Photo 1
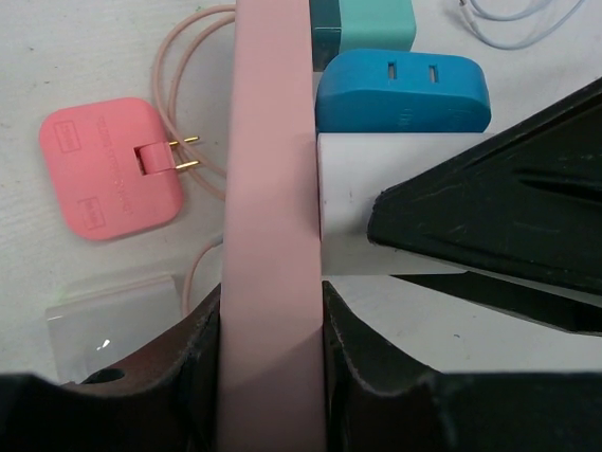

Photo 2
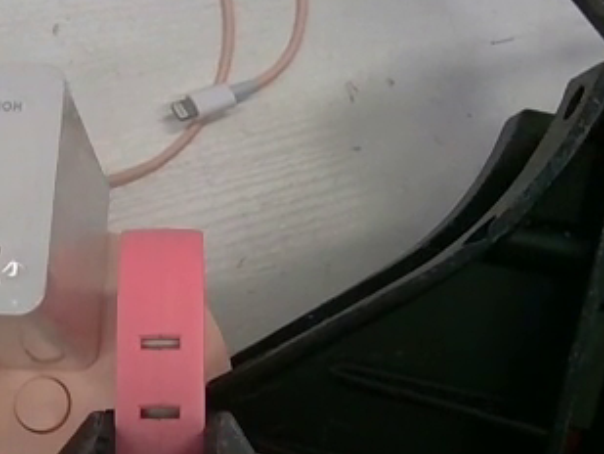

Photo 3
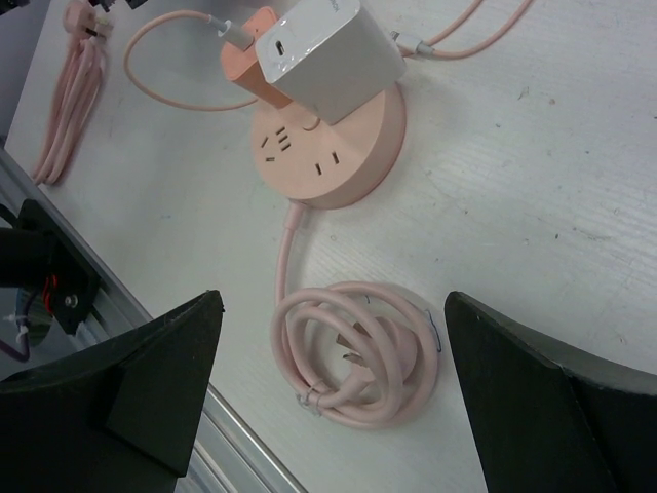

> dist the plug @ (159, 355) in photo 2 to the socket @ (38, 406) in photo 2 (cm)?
I get 5.8 cm.
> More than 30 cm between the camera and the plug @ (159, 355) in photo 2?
No.
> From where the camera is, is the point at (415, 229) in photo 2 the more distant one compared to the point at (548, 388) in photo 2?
Yes.
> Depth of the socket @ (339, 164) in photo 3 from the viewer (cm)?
23.0 cm, roughly.
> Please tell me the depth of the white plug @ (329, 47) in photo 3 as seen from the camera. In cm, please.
Depth: 17.6 cm.
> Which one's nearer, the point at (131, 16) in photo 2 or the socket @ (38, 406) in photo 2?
The socket @ (38, 406) in photo 2 is closer to the camera.
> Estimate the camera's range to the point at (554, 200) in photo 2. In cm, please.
Roughly 16.8 cm from the viewpoint.
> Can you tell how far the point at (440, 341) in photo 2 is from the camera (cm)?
17.3 cm or so.
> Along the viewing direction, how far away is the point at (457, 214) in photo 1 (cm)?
Depth: 9.3 cm.
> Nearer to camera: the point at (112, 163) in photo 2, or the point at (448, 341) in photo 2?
The point at (448, 341) in photo 2, I think.
